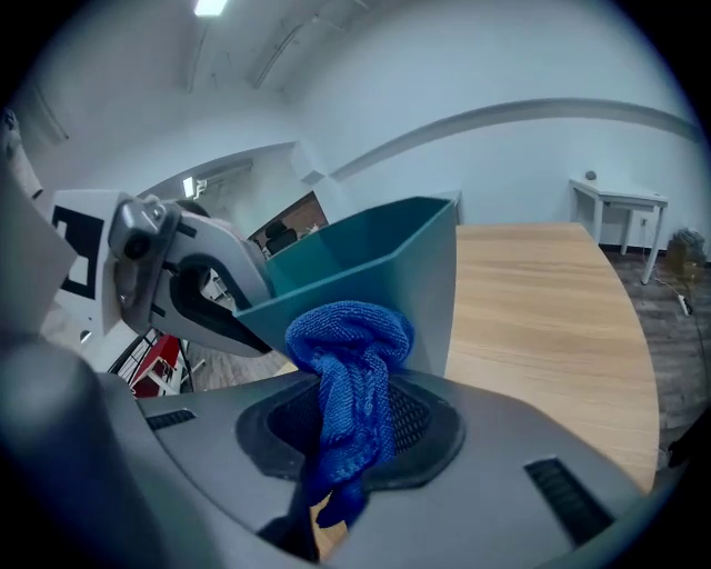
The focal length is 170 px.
what depth is the blue microfibre cloth at (350, 356) at
[1] 2.2 inches
[2] 1.3 inches
[3] 3.6 inches
3
Along the viewing direction, how far away is the spot at pixel (336, 220)?
[1] 365.0 inches
[2] 164.4 inches
[3] 110.3 inches
[4] 244.9 inches
3
i need the depth for the spot at pixel (306, 202)
[1] 118.4 inches
[2] 47.7 inches
[3] 186.4 inches
[4] 75.2 inches
1
what's the gap in depth from the spot at pixel (281, 392) to the spot at pixel (311, 198)
[1] 168.5 inches
[2] 109.6 inches
2
how far is it the spot at pixel (396, 341) to the blue microfibre cloth at (350, 356)
[1] 0.6 inches
[2] 2.0 inches
[3] 1.0 inches
[4] 3.8 inches
3
What distance is there between the spot at pixel (344, 169) and the spot at pixel (281, 392)?
[1] 61.2 inches
[2] 105.4 inches
2
I want to know how far the spot at pixel (311, 198) is from the spot at pixel (258, 332).
[1] 88.9 inches
[2] 127.9 inches
2
How much distance lies between the spot at pixel (336, 220) and the spot at pixel (306, 202), point to point?
[1] 31.2 inches
[2] 17.3 inches
1
